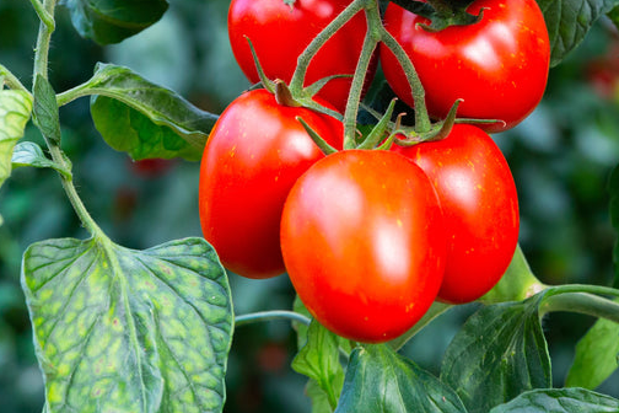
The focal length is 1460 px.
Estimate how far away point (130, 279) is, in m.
0.493
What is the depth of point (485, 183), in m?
0.502
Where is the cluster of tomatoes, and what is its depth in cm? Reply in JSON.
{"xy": [407, 176], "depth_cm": 47.2}
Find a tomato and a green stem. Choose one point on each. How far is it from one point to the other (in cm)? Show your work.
Tomato: pixel (365, 243), depth ~ 46.0 cm
Green stem: pixel (383, 36), depth ~ 50.1 cm
Offset in the image plane ~ 6.6 cm
Depth offset = 50.1 - 46.0 = 4.1 cm
Total distance = sqrt(offset in the image plane**2 + depth offset**2) = sqrt(6.6**2 + 4.1**2) = 7.8 cm
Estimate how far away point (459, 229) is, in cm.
49.6
